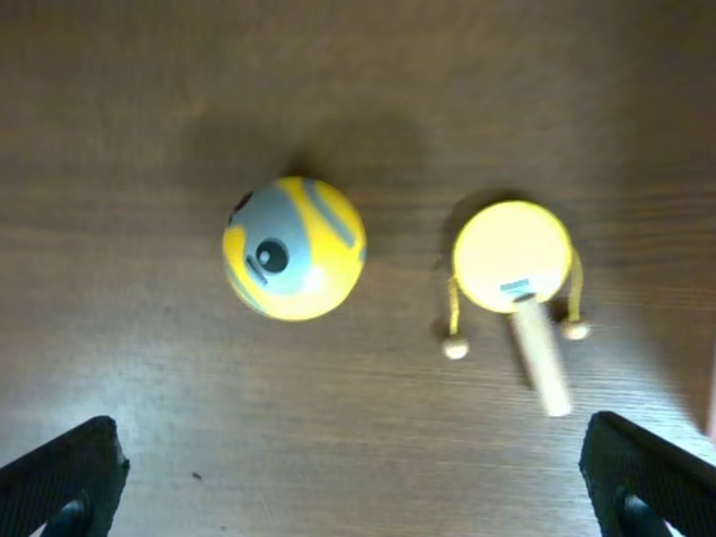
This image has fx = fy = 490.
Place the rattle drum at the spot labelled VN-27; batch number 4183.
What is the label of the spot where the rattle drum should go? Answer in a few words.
VN-27
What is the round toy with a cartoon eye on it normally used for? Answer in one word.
Playing
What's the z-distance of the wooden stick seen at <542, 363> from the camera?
0.22 m from the camera.
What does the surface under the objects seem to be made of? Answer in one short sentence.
It seems to be made of dark brown wood.
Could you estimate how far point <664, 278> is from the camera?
Its depth is about 0.22 m.
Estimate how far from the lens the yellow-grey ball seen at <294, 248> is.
The depth is 0.18 m.
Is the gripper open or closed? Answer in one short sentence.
The gripper is open.
